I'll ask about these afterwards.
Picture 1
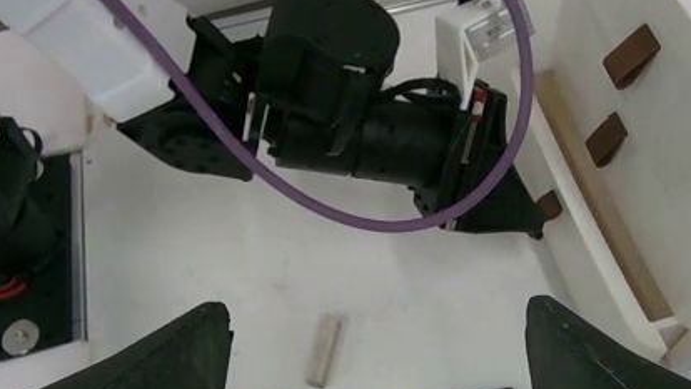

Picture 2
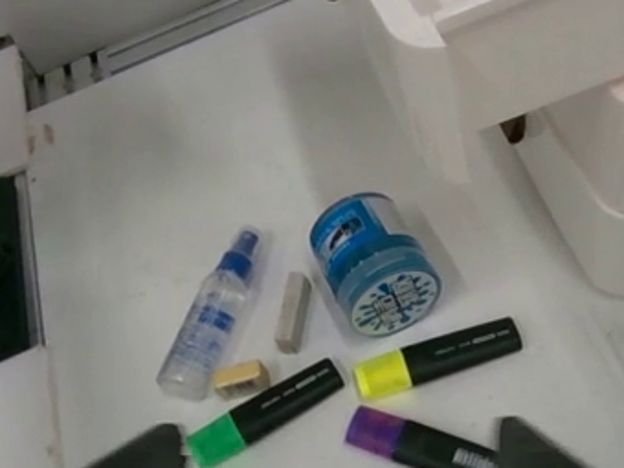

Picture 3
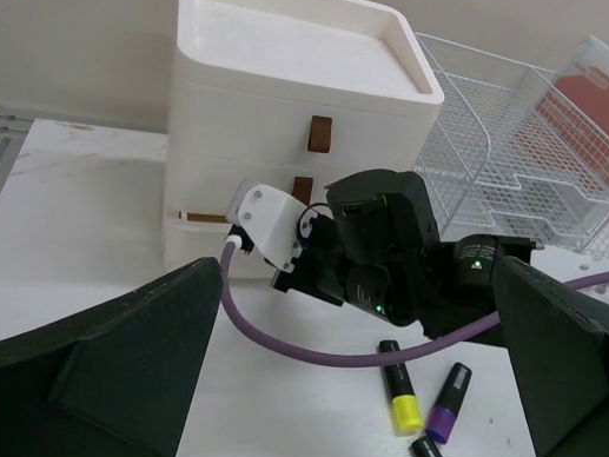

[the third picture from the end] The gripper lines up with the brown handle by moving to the right.
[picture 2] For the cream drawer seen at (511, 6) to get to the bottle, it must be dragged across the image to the left.
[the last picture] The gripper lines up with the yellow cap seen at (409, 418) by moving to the right.
